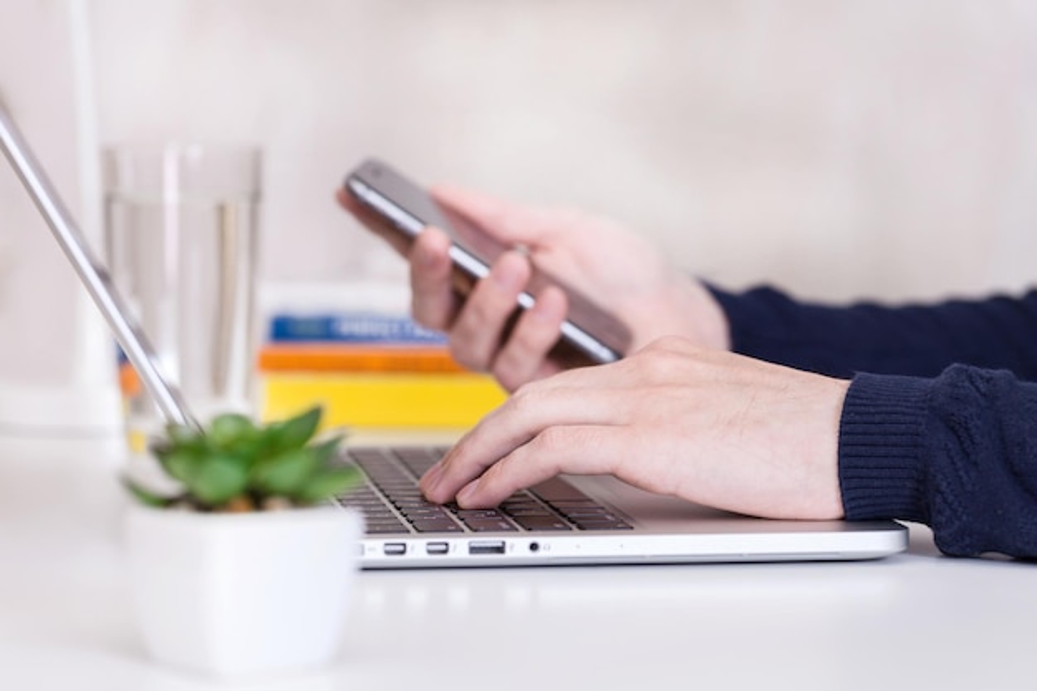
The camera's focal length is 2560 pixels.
Estimate the camera's range to the orange book located at (356, 358). Answer in a sentence.
Relative to the camera, the orange book located at (356, 358) sits at a depth of 119.0 cm.

Which one is more in the foreground, the laptop keyboard located at (424, 516) or the yellow book located at (383, 398)? Answer in a sentence.
Of the laptop keyboard located at (424, 516) and the yellow book located at (383, 398), nearest the camera position is the laptop keyboard.

need width of the white ceramic pot located at (242, 585)
Answer in a sentence.
The physical width of the white ceramic pot located at (242, 585) comes out to 5.7 cm.

Of the blue book located at (352, 328) and the white ceramic pot located at (242, 585), which has the smaller depth? Answer in a sentence.
Of the blue book located at (352, 328) and the white ceramic pot located at (242, 585), the lower depth value goes to the white ceramic pot.

